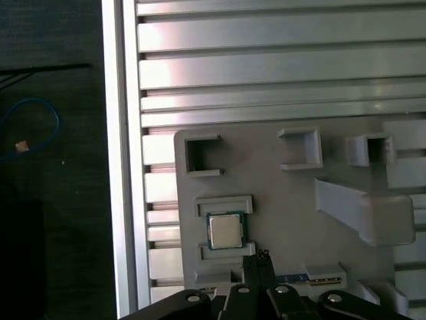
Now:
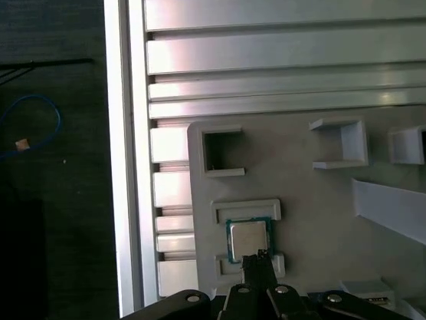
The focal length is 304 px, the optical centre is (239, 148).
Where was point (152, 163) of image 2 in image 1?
[144, 165]
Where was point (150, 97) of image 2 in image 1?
[142, 108]
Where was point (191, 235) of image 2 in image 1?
[177, 227]
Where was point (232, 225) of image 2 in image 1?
[211, 217]
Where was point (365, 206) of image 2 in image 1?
[322, 201]
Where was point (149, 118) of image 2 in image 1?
[142, 127]
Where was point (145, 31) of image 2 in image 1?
[138, 52]
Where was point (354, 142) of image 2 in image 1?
[312, 147]
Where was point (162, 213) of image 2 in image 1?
[153, 208]
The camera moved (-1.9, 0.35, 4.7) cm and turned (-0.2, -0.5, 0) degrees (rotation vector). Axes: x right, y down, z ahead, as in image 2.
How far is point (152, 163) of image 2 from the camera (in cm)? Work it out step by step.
Same point in image 1: (144, 165)
Lens distortion: small
Corrected for the turn = (144, 165) rotated by (0.2, 0.5, 0) degrees = (147, 164)
Shift in x = 147 - 152 = -5 px, too small to triangulate
Depth ≈ 27.5 cm
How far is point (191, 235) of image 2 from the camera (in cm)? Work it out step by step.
Same point in image 1: (177, 227)
Lens distortion: small
Corrected for the turn = (177, 227) rotated by (0.2, 0.5, 0) degrees = (180, 226)
Shift in x = 180 - 191 = -11 px
Pixels from centre = 180 - 239 = -59 px
Depth = (focal length × move right - pixels from centre × move ahead) / shift = (304 × (-1.9) - (-59) × 4.7) / (-11) = (-577.6 - (-277.3)) / (-11) = -300.3 / (-11) = 27.3 cm
